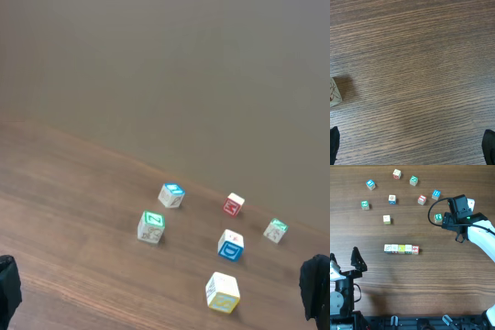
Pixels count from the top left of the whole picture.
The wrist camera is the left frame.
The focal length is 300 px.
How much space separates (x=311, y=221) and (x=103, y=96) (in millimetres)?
526

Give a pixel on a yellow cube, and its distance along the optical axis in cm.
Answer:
(221, 291), 34.2 cm

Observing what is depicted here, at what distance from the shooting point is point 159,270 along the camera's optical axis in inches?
14.72

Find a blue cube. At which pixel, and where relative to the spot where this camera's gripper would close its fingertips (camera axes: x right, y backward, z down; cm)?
[232,243], offset (10.0, -34.4, 8.2)

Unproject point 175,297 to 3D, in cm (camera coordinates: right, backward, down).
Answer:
(1.2, -34.4, 15.4)

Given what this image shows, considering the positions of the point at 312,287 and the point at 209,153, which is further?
the point at 209,153

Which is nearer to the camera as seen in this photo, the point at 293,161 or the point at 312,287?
the point at 312,287

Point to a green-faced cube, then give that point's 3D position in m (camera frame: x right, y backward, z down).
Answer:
[150,227], at (-0.020, -0.408, 0.086)

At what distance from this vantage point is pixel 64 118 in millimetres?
631

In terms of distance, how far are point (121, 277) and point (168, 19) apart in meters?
0.446

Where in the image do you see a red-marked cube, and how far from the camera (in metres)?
(235, 203), 0.571 metres

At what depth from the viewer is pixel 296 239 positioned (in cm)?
58.8

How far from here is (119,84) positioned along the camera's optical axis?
59.3 centimetres

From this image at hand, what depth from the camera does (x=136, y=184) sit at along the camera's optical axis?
0.552 metres

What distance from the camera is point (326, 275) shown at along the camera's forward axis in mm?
87

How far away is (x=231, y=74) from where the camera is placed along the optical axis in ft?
1.854

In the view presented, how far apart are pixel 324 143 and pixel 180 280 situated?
41.9 cm

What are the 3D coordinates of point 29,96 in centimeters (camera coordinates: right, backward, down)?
(-28.3, -62.0, -14.5)

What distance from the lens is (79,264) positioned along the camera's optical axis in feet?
1.102

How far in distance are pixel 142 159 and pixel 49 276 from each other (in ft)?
1.209
